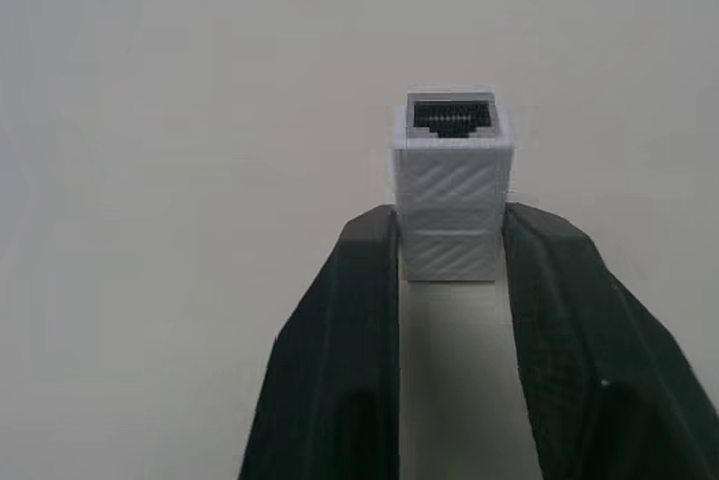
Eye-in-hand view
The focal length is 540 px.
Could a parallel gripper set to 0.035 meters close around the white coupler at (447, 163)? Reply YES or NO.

YES

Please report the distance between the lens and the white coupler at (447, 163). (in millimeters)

88

